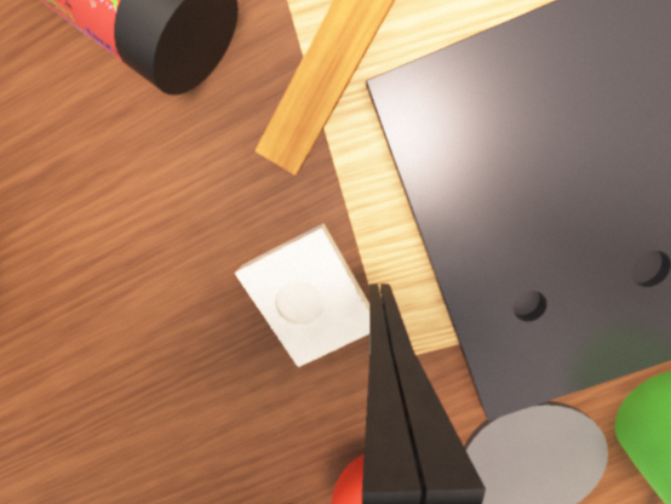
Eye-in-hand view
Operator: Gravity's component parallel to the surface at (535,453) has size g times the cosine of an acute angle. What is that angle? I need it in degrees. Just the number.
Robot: 90
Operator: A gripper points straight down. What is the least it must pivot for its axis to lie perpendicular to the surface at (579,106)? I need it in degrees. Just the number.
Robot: 0
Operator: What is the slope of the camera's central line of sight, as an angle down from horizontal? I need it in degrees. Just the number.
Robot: 71
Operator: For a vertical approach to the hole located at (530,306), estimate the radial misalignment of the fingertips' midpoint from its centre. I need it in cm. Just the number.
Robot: 9
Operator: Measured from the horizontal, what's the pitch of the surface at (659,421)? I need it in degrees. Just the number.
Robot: 86
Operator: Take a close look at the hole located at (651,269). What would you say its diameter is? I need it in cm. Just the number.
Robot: 2
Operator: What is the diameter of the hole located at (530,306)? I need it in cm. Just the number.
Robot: 2
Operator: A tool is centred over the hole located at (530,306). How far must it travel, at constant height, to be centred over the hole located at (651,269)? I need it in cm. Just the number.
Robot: 7
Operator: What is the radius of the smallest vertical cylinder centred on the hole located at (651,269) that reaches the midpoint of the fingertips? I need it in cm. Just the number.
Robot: 15
